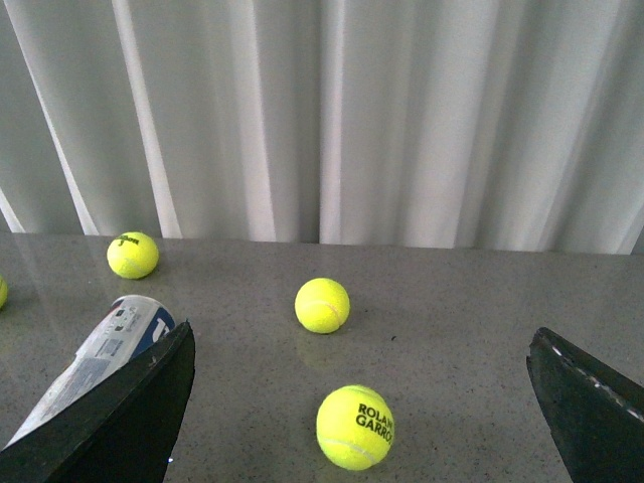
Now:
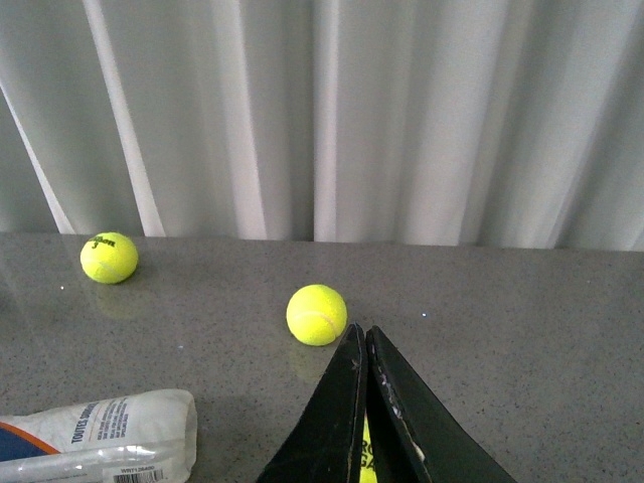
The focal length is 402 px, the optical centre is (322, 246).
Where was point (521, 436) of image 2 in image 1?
[506, 411]
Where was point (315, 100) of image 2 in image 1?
[322, 113]
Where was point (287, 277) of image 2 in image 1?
[295, 274]
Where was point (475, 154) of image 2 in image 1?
[468, 163]
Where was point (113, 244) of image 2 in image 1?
[137, 242]
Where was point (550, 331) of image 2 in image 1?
[537, 324]
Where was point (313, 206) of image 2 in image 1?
[319, 211]
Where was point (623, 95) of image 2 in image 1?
[602, 109]
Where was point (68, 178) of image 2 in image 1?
[95, 183]
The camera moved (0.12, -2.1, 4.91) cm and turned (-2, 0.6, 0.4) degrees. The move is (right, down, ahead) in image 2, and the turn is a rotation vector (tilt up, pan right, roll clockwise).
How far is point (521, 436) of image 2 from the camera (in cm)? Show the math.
Match in image 1: (506, 411)
Lens distortion: small
With the camera's turn undone = (506, 411) rotated by (2, -0.6, -0.4) degrees = (500, 393)
Shift in y = 393 - 436 = -43 px
Pixels from centre = 393 - 246 = 147 px
Depth = (focal length × move down - pixels from centre × move ahead) / shift = (402 × (-2.1) - 147 × 4.91) / (-43) = (-844.2 - 721.77) / (-43) = -1565.97 / (-43) = 36.4 cm
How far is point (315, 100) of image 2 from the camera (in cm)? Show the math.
Match in image 1: (322, 113)
Lens distortion: small
With the camera's turn undone = (322, 113) rotated by (2, -0.6, -0.4) degrees = (317, 97)
Shift in y = 97 - 100 = -3 px, too small to triangulate
Depth by eye ≈ 54.4 cm
